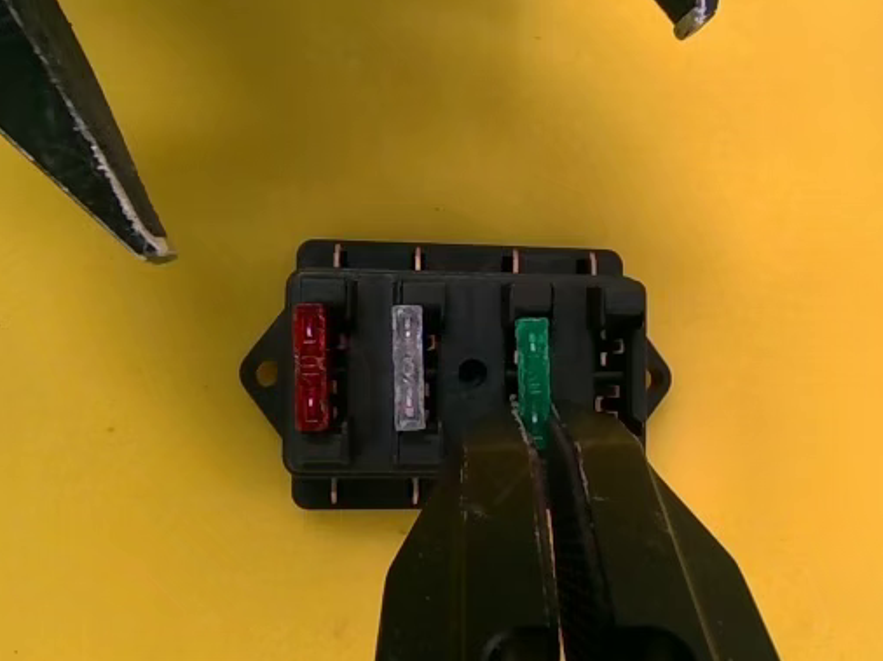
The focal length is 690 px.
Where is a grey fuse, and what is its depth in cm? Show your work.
Pixel: (410, 368)
Edges: (407, 305), (410, 431)
Size in pixels = sqrt((410 - 407)**2 + (431 - 305)**2) = 126 px
Actual size ~ 2.1 cm
Distance = focal length * actual size / size in pixels = 690 * 2.1 / 126 = 11.5 cm
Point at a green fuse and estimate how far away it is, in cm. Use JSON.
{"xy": [531, 379], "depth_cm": 11.2}
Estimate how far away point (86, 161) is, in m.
0.08
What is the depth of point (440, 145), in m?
0.14
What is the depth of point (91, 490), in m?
0.13
